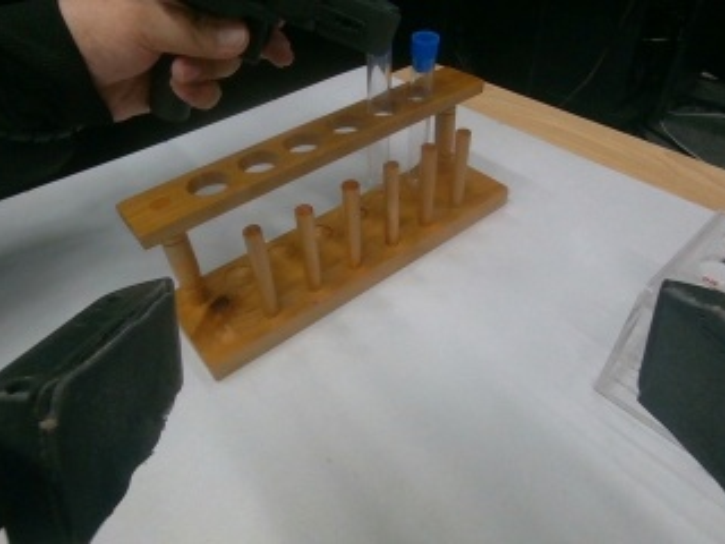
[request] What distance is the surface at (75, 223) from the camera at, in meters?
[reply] 0.383 m
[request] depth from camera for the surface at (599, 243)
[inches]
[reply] 13.0 in
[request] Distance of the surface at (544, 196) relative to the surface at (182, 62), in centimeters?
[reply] 26.6 cm
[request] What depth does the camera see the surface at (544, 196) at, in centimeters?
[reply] 37.3 cm
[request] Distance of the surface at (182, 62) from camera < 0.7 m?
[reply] yes
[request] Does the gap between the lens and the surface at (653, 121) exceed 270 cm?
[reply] no
